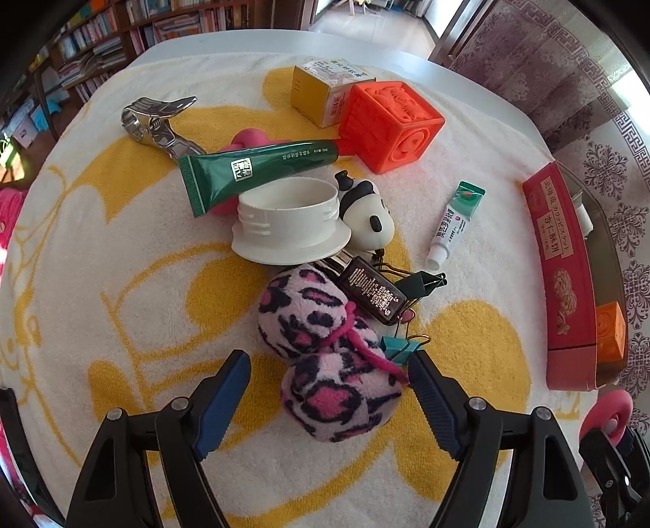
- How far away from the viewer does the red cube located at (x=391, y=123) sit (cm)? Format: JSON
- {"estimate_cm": 13.0}
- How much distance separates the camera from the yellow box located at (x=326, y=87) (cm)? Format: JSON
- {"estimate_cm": 13.8}
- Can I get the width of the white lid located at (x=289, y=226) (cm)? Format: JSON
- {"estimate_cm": 5.5}
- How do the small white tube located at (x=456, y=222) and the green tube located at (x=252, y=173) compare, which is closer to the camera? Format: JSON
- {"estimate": "green tube"}
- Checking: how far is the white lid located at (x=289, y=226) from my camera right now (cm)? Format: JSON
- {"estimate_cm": 10.7}
